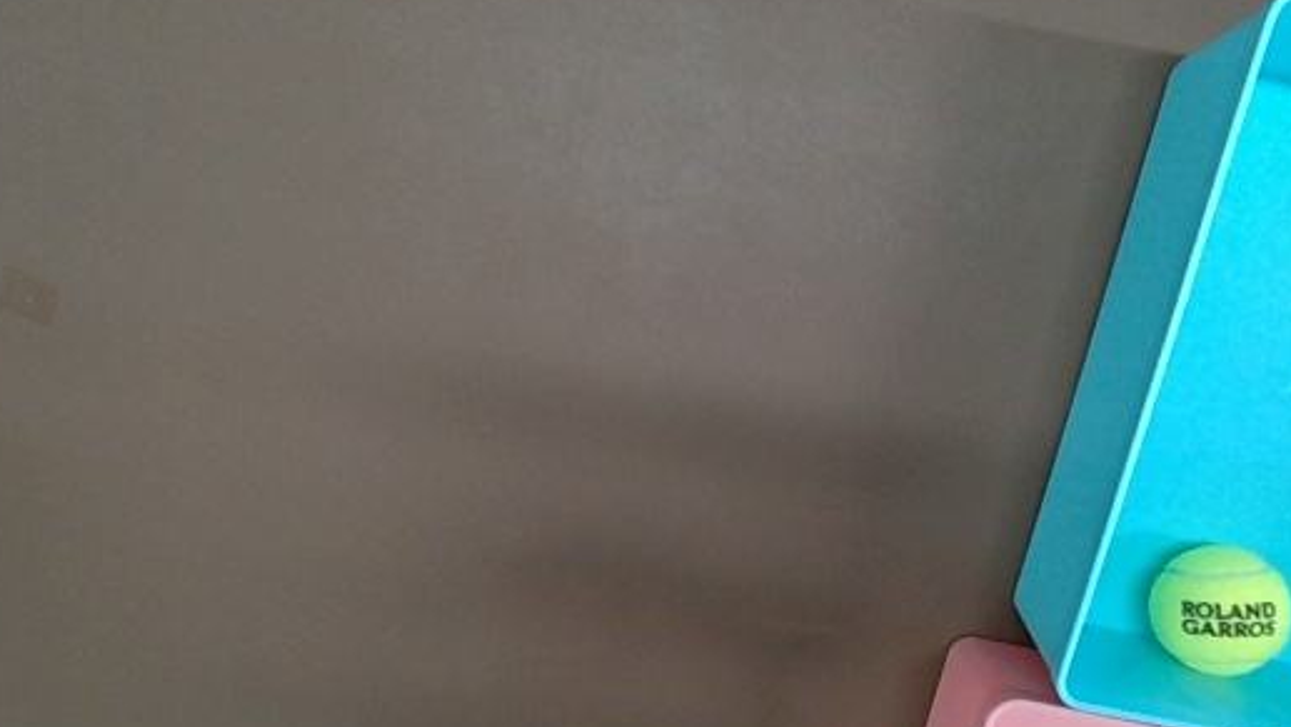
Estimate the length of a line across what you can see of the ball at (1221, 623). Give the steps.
Physical size ≈ 6.8 cm
Opposite edges: (1221, 545), (1221, 675)
Size in pixels = 675 − 545 = 130 px
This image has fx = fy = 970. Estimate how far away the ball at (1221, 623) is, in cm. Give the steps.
Depth = focal length × physical size ÷ size in pixels = 970 × 6.8 ÷ 130 = 50.7 cm
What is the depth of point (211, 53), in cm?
48.2
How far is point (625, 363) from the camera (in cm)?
51.8
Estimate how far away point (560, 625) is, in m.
0.554
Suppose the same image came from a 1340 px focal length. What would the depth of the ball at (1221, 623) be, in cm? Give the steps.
Depth = focal length × physical size ÷ size in pixels = 1340 × 6.8 ÷ 130 = 70.1 cm
